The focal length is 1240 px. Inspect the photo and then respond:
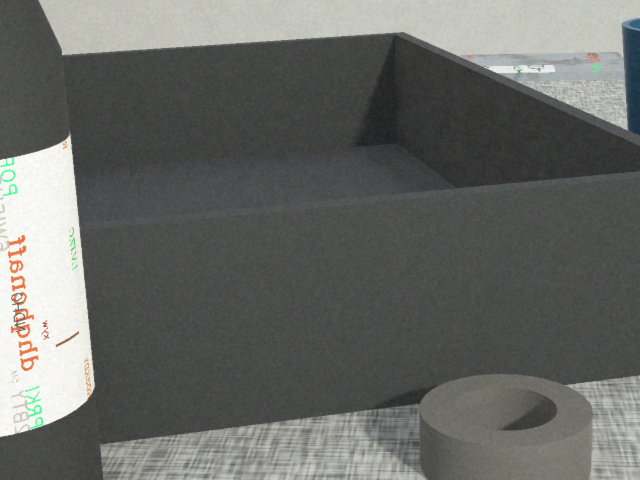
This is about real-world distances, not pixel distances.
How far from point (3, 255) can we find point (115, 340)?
0.303ft

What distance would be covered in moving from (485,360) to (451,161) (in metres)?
0.287

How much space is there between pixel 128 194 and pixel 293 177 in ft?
0.325

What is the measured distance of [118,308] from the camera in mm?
406

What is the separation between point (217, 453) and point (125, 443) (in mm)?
33

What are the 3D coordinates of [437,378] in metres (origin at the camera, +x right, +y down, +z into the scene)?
(0.041, 0.049, 0.438)

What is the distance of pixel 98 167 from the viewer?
787mm

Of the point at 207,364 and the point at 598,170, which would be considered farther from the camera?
the point at 598,170

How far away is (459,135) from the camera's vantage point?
694 millimetres

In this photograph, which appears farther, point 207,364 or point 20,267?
point 207,364

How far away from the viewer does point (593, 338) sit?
44.7 cm

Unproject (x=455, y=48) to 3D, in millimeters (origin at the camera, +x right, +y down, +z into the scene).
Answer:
(349, -493, 3204)

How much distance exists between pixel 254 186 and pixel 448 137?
0.382 feet

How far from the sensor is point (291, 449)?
0.409 meters

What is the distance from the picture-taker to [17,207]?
32.1cm

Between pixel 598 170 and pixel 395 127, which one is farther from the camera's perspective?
pixel 395 127

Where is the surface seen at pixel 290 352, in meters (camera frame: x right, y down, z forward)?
(-0.010, 0.038, 0.423)

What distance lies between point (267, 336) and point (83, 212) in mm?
295

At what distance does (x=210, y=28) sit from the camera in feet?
10.413

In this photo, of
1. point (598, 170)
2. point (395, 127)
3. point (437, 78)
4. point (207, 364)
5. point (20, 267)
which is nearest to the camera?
point (20, 267)

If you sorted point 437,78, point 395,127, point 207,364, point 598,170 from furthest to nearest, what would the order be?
1. point 395,127
2. point 437,78
3. point 598,170
4. point 207,364

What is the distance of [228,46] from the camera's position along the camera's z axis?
0.783 metres

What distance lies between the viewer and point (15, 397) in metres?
0.333
